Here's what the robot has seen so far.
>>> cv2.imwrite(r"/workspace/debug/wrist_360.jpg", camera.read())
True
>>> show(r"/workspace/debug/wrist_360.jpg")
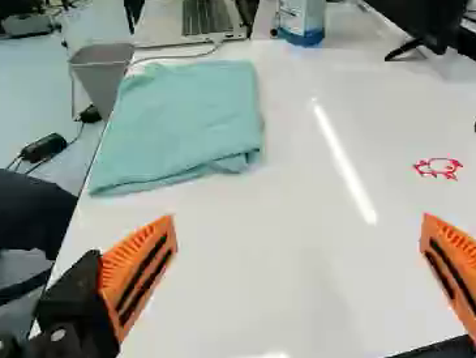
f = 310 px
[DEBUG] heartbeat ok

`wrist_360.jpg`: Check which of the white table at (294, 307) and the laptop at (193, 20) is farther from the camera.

The laptop.

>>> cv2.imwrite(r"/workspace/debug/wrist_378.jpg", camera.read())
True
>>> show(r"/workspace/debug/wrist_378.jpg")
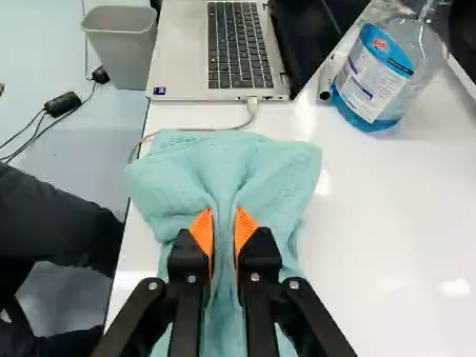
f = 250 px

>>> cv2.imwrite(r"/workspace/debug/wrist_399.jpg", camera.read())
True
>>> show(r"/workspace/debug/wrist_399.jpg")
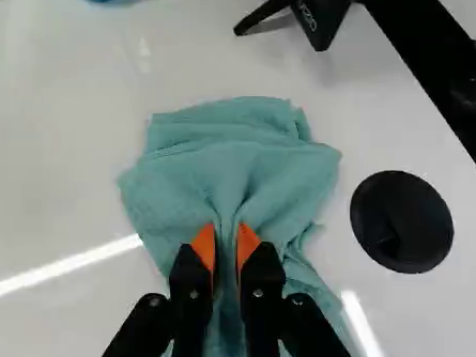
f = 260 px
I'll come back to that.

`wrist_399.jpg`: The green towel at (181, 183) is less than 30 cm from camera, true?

Yes.

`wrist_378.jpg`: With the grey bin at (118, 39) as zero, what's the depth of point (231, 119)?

Approximately -83.7 cm.

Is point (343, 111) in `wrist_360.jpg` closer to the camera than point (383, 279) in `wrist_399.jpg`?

No.

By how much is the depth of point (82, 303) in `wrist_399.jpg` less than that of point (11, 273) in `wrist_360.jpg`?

101.6 cm.

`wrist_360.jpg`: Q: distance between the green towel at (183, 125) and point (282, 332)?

Approximately 26.9 cm.

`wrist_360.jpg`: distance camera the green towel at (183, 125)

Approximately 40.0 cm.

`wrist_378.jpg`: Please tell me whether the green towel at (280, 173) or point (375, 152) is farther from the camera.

Point (375, 152).

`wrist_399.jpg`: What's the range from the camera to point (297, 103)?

Approximately 26.0 cm.

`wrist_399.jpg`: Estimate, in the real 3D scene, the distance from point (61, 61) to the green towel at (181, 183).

Approximately 19.3 cm.

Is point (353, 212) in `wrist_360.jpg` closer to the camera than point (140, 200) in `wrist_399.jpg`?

No.

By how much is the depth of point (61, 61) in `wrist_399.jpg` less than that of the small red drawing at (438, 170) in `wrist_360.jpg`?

4.5 cm.

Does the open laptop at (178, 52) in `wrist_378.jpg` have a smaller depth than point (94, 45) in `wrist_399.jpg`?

No.

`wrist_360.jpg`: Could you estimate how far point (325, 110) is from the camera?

Approximately 40.7 cm.

